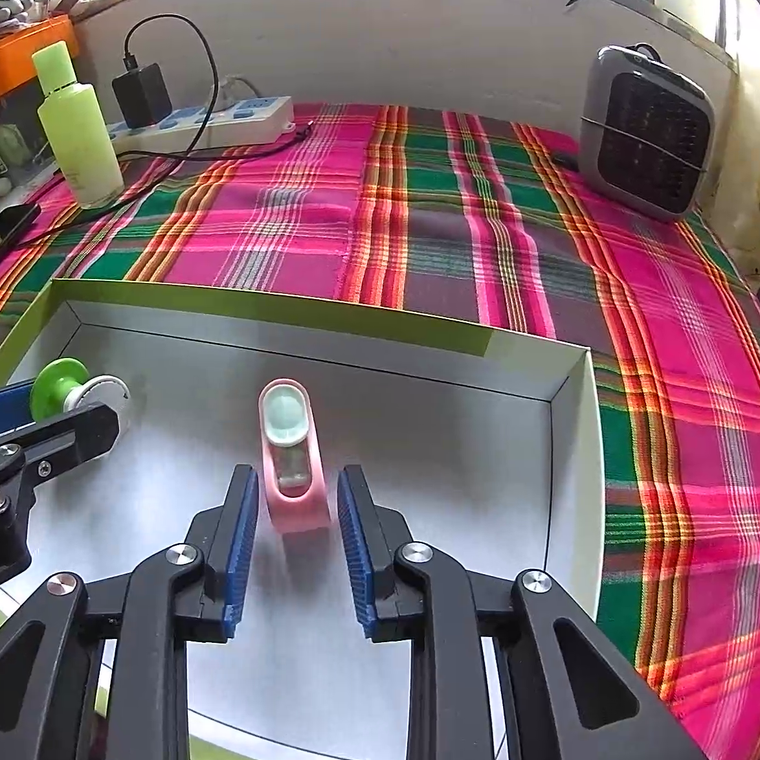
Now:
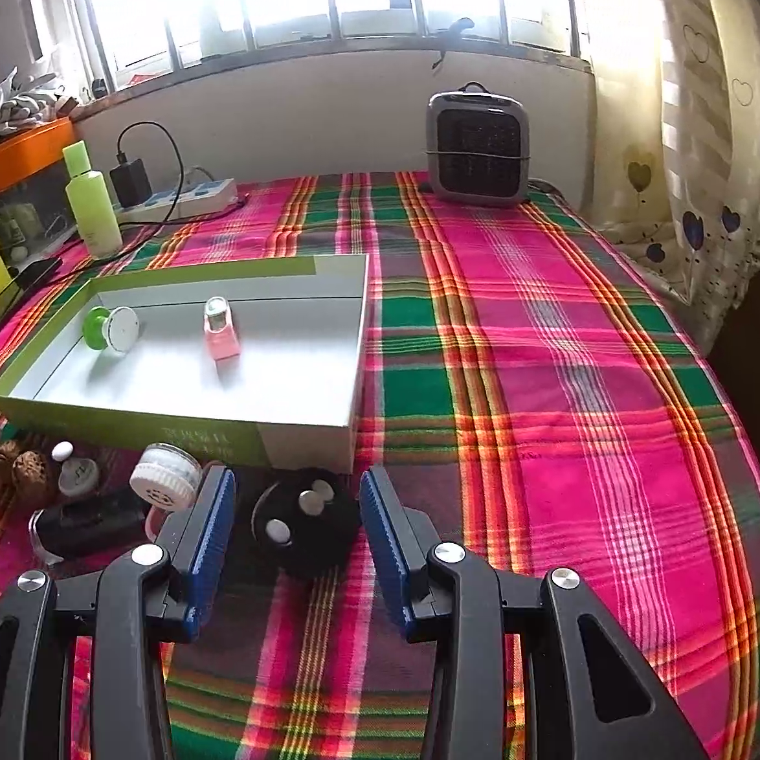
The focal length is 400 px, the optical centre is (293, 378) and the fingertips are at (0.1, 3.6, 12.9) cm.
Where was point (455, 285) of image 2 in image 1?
[655, 389]
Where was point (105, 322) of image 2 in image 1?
[70, 397]
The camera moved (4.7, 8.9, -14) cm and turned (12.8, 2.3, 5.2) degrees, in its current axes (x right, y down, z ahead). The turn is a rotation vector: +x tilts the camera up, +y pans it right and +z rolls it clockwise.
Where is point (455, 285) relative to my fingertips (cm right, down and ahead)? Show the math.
In image 1: (655, 389)
Lens distortion: too large to triangulate
Estimated depth ~ 27.6 cm
Right of the camera ~ 12.1 cm
Down from the camera ~ -7.0 cm
From the fingertips = (right, down, depth) - fingertips = (12.1, -7.0, 27.6) - (0.1, 3.6, 12.9) = (12.0, -10.6, 14.7) cm
Between the fingers? no
